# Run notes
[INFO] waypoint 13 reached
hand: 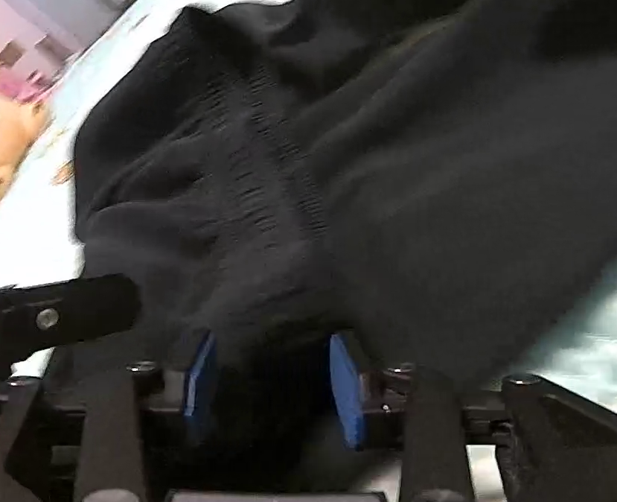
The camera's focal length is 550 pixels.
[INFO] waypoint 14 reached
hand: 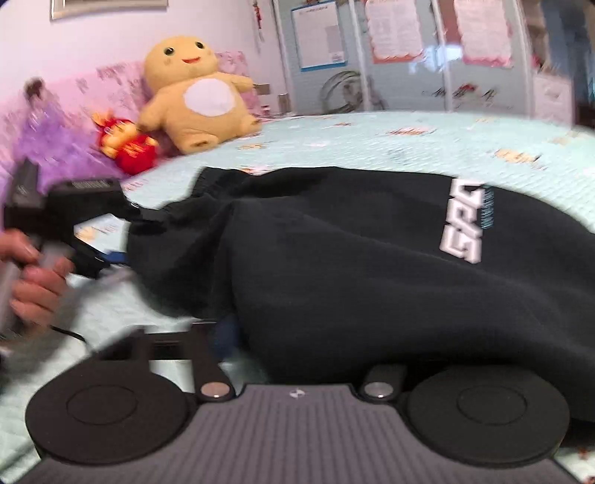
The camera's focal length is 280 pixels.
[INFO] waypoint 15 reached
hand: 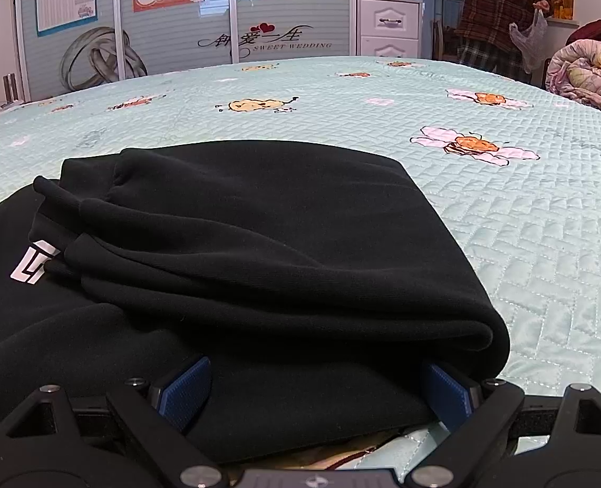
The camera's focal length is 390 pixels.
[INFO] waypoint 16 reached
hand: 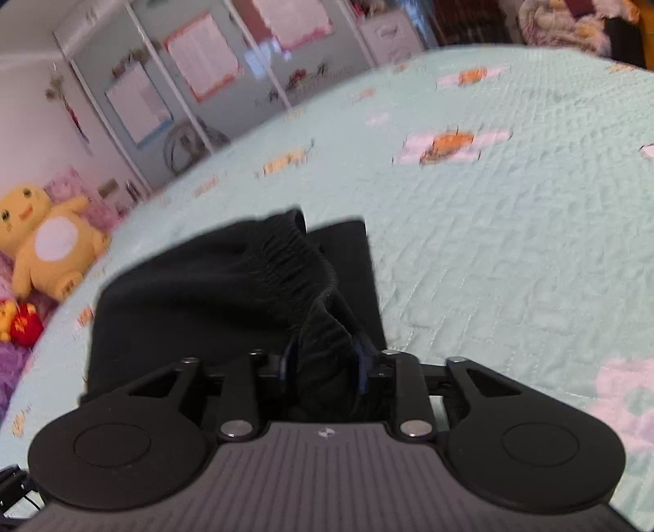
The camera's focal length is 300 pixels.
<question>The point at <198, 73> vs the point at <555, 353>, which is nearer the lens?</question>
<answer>The point at <555, 353></answer>
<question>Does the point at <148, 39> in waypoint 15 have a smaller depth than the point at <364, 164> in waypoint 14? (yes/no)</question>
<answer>No</answer>
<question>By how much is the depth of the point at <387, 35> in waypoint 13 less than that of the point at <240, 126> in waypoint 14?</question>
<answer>79.7 cm</answer>
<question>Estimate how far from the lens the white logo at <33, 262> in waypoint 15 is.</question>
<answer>20.6 cm</answer>
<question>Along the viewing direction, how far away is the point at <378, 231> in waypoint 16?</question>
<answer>27.0 cm</answer>
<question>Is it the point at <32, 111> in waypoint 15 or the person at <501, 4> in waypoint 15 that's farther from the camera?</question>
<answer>The person at <501, 4> in waypoint 15</answer>
